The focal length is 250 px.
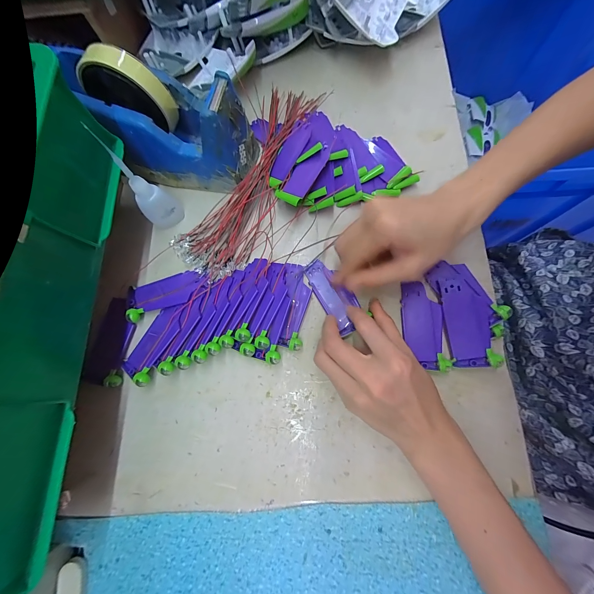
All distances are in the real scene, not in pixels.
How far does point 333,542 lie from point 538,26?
976 mm

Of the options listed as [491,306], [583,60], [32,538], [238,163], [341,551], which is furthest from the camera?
[583,60]

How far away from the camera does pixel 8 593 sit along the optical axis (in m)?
0.149

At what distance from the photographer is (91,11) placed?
0.277m

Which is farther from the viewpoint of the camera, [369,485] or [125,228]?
[125,228]

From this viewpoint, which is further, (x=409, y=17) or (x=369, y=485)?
(x=409, y=17)

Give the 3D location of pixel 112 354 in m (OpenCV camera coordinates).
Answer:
(-0.191, 0.059, 0.259)

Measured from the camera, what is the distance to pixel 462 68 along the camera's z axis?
0.610 metres

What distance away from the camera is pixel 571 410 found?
307 millimetres

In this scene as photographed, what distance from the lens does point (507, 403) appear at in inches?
9.20

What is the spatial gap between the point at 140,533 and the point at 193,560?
53mm

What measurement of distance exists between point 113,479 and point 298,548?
181 mm

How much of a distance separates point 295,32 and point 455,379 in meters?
0.470

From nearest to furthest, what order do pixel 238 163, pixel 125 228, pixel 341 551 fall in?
pixel 341 551
pixel 238 163
pixel 125 228

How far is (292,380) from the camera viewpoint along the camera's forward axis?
252mm

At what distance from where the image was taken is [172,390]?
25.5 cm

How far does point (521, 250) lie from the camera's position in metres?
0.380

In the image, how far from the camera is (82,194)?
23.7 centimetres

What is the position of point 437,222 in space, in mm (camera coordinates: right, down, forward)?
(115, -61, 204)

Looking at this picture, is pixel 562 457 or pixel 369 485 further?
pixel 562 457

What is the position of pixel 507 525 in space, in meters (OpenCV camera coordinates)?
(0.144, 0.157, 0.172)

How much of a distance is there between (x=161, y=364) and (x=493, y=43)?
2.998 feet

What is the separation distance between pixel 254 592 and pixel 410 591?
0.129 meters
